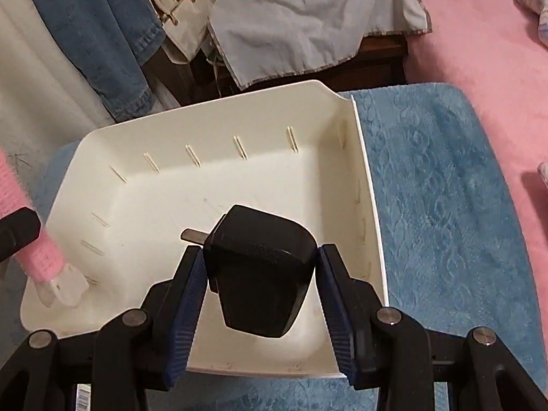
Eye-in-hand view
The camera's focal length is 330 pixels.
Input: gripper aperture needed for the black plug adapter? Answer N/A if you can't see it.
Output: 39 mm.
